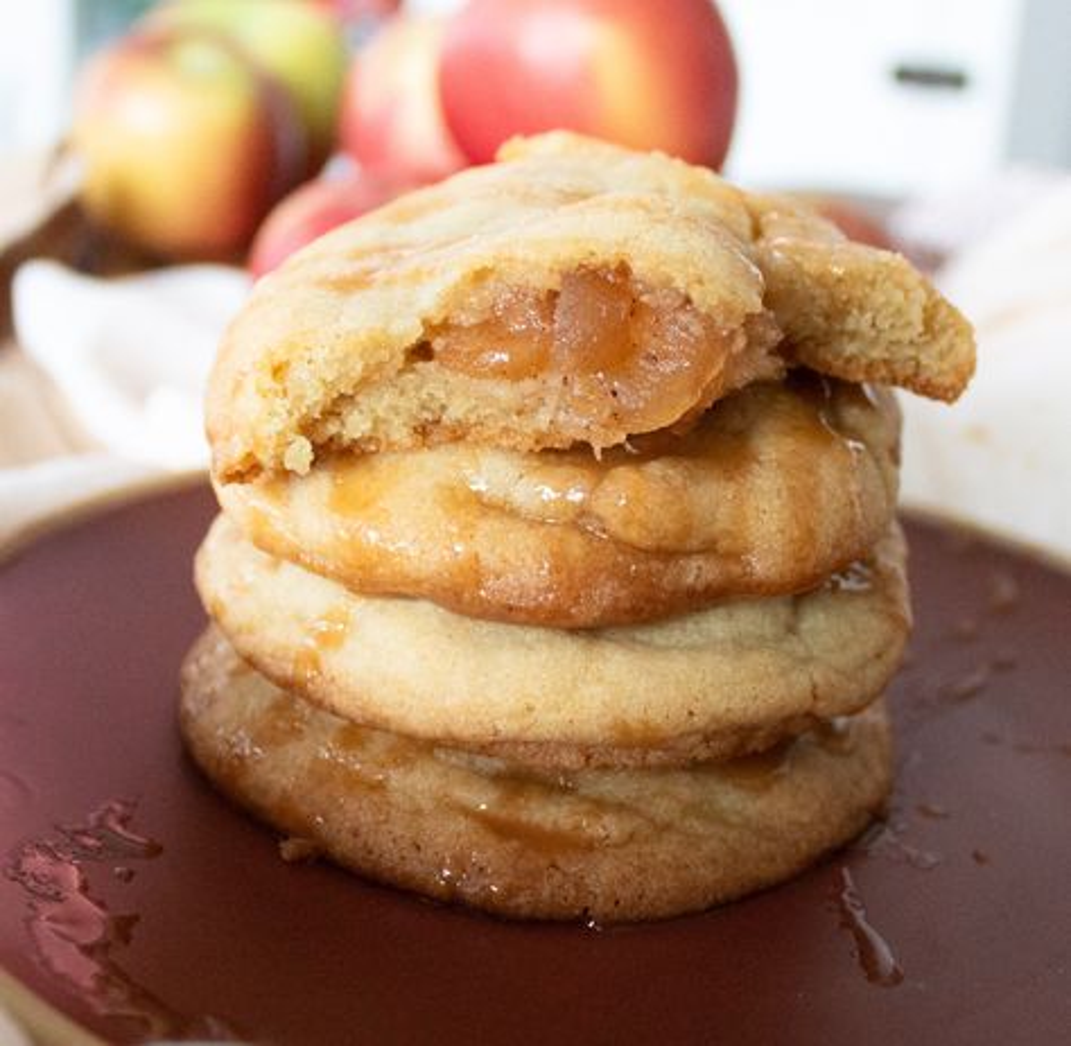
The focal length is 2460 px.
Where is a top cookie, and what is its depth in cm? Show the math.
Position in the image: (561, 310)
Opposite edges: (222, 351), (920, 276)
Apparent span = √((920 - 222)² + (351 - 276)²) = 702 px
Actual span ≈ 8.2 cm
Depth = focal length · actual span / apparent span = 2460 · 8.2 / 702 = 28.7 cm
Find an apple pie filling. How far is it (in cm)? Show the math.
Position in the image: (606, 349)
Opposite edges: (430, 330), (778, 362)
Apparent span = √((778 - 430)² + (362 - 330)²) = 349 px
Actual span ≈ 4.0 cm
Depth = focal length · actual span / apparent span = 2460 · 4.0 / 349 = 28.2 cm
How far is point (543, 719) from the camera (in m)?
0.287
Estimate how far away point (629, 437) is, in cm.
29.3
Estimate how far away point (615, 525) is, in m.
0.284
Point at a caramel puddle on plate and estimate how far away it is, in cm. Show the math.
Position in the image: (866, 936)
Opposite edges: (841, 868), (891, 986)
Apparent span = √((891 - 841)² + (986 - 868)²) = 128 px
Actual span ≈ 1.5 cm
Depth = focal length · actual span / apparent span = 2460 · 1.5 / 128 = 28.8 cm
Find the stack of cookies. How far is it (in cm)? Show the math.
Position in the image: (563, 534)
Opposite edges: (367, 873), (767, 202)
Apparent span = √((767 - 367)² + (873 - 202)²) = 781 px
Actual span ≈ 9.3 cm
Depth = focal length · actual span / apparent span = 2460 · 9.3 / 781 = 29.3 cm
